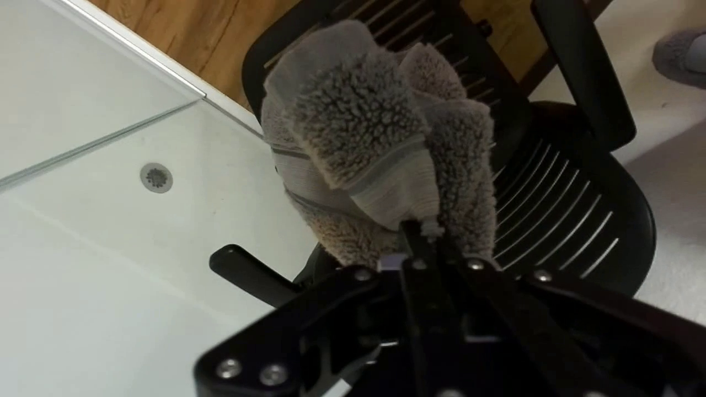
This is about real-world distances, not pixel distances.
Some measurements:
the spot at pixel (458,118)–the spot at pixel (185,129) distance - 1287 millimetres
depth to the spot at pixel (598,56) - 505 millimetres
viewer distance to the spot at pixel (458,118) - 189 millimetres
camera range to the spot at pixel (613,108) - 522 millimetres
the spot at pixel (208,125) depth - 1310 millimetres
